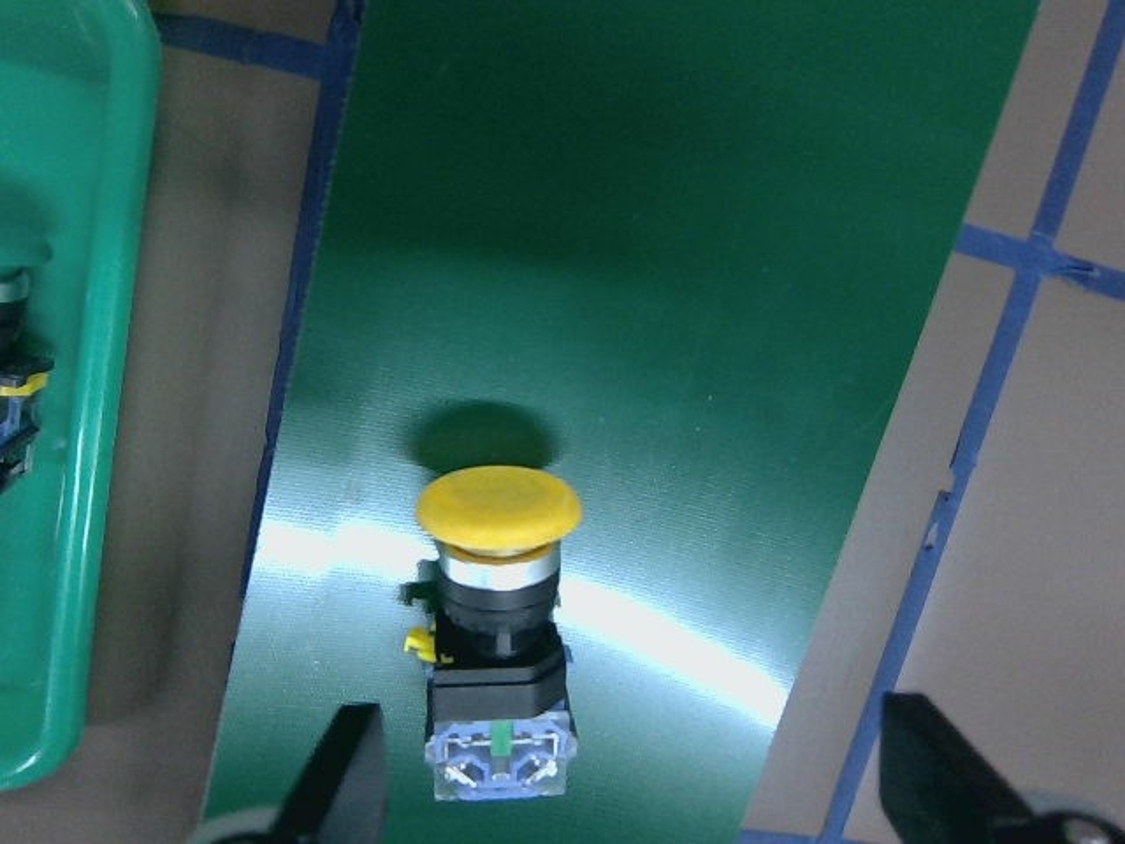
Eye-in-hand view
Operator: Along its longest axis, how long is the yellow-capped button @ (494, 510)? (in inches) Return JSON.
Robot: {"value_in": 1.5}
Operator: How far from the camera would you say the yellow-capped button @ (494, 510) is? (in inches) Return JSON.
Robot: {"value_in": 7.3}
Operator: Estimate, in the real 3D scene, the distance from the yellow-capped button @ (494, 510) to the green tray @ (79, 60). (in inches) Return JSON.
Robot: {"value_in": 7.0}
